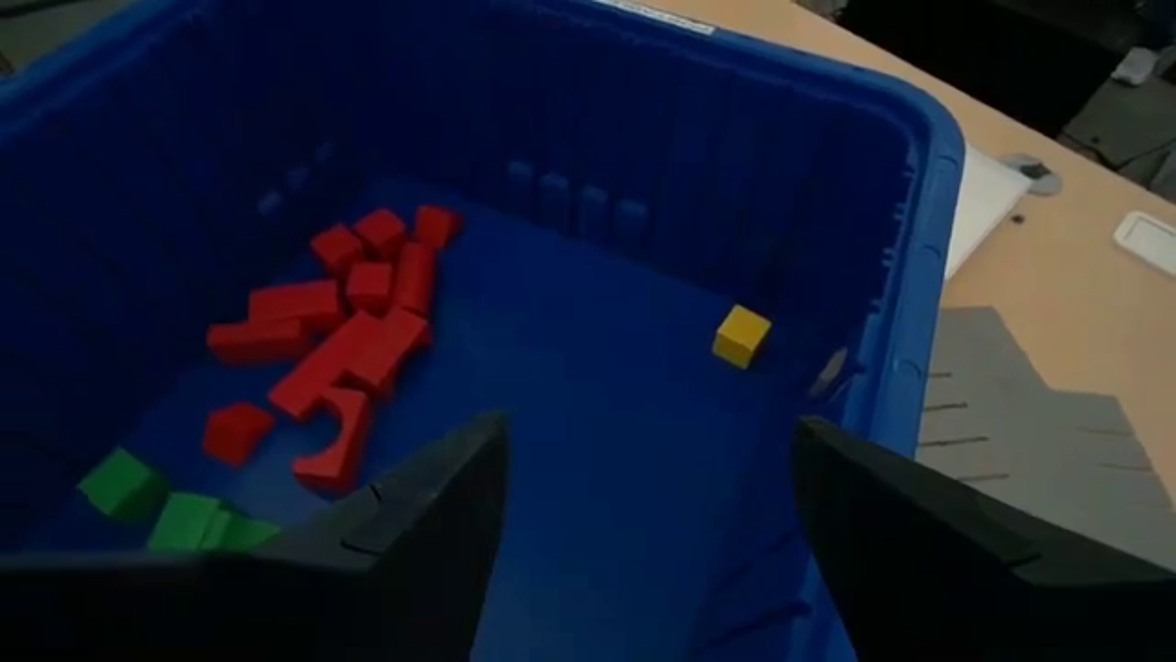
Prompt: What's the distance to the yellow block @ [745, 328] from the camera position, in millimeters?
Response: 432

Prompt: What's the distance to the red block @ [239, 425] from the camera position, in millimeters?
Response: 385

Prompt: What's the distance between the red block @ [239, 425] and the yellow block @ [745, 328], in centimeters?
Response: 35.1

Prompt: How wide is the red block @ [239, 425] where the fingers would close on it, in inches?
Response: 1.4

